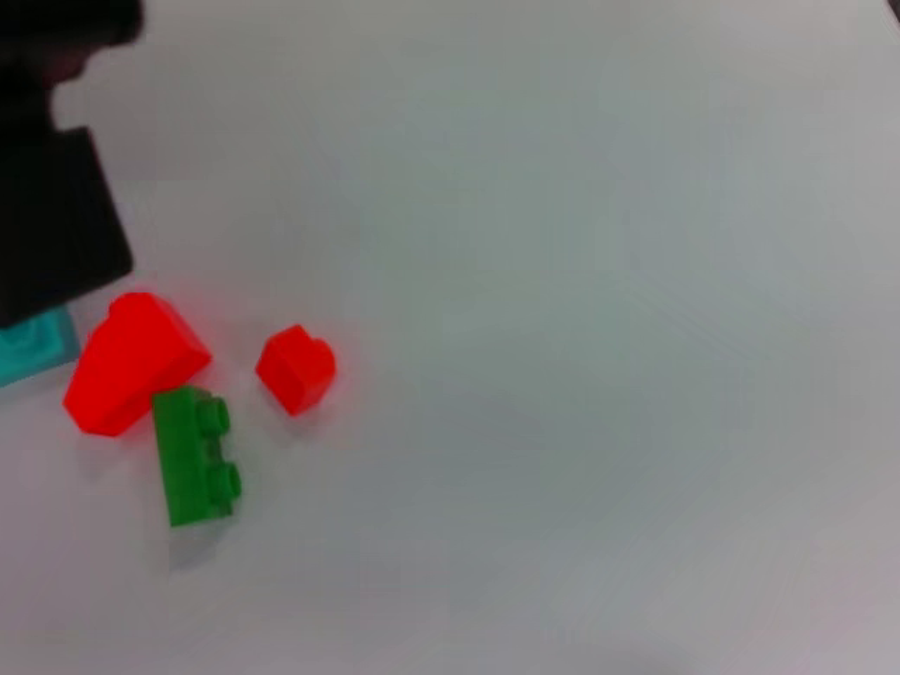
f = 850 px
Q1. With an aperture of 0.4 in, is the gripper wide enough for the red block at (142, 352)?
A) Yes B) No
A1. B

Q2. Which direction, right or left, would a robot push the blue block at (42, 343) to get it to the green block at (201, 481)?
A) left B) right
A2. B

Q3. Looking through the camera, how would the green block at (201, 481) have to move, left/right, up/down and forward/back, to end up at the red block at (142, 352)?
A) left by 0.6 in / up by 1.1 in / forward by 0.2 in B) left by 0.6 in / down by 1.1 in / forward by 0.2 in
A3. A

Q4. On screen, must the blue block at (42, 343) move down or up to reach the green block at (201, 481)?
A) up B) down
A4. B

Q5. Is the green block at (201, 481) narrow enough to fit between fingers with a 1 in opening?
A) Yes B) No
A5. A

